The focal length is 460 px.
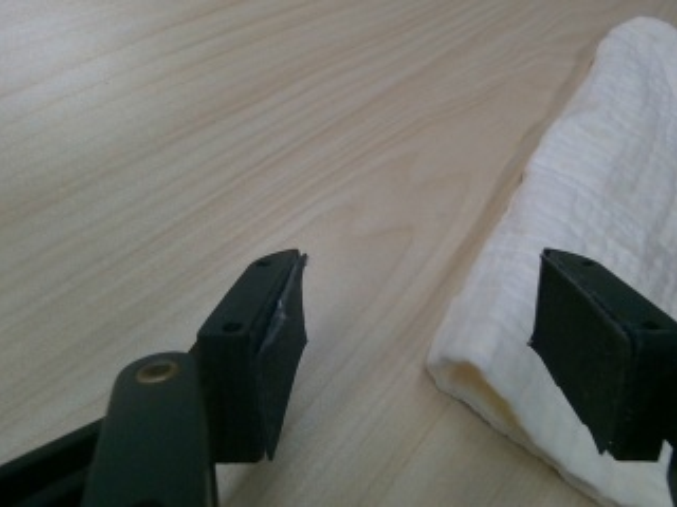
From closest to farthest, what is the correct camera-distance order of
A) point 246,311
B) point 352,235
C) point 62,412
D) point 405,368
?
point 246,311 < point 62,412 < point 405,368 < point 352,235

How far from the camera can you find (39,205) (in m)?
0.149

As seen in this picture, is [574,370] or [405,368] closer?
[574,370]

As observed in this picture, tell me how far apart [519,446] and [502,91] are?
0.550 feet

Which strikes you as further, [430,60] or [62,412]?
[430,60]

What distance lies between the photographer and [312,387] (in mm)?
134

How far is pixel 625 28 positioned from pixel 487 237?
19.3cm

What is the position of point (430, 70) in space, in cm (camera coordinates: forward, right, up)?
(22.1, 4.5, 8.9)

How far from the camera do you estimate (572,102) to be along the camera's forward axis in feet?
0.708

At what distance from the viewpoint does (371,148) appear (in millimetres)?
187

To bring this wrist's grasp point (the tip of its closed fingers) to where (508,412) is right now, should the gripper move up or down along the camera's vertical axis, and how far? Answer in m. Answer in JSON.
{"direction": "down", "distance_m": 0.038}

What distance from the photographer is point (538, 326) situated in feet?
0.322

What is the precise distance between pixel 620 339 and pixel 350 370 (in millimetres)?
85

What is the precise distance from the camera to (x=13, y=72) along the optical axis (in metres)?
0.173

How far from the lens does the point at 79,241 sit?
145mm

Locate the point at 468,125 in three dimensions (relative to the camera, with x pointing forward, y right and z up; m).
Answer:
(0.205, 0.059, 0.058)

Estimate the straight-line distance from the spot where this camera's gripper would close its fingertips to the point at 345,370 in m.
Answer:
0.042

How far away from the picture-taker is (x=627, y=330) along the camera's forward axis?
6.7cm

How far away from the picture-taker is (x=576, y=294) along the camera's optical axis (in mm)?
81

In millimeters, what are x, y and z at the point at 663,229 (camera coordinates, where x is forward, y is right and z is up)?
(190, 143, 11)

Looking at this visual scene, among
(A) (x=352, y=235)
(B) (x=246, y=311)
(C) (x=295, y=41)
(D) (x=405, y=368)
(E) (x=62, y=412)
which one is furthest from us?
(C) (x=295, y=41)

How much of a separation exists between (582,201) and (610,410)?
12.4 centimetres

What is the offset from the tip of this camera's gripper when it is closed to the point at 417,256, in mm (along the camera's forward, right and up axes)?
(52, 10, 6)

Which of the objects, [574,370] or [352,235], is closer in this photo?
[574,370]

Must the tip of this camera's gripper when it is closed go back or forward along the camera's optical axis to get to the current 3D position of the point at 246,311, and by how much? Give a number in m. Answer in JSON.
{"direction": "back", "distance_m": 0.037}

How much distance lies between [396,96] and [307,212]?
0.079 m
